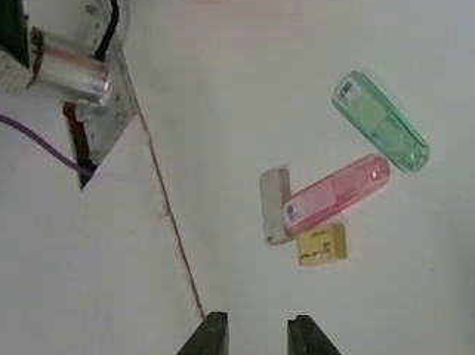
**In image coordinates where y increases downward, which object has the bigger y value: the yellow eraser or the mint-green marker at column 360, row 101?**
the yellow eraser

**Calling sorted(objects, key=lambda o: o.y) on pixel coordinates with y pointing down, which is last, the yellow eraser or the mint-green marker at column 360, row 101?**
the yellow eraser

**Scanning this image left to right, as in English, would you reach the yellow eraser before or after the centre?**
after

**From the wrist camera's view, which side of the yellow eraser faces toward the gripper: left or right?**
left

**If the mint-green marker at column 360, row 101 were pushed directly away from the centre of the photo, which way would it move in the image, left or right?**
right

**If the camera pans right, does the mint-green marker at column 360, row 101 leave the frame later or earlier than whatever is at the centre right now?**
later

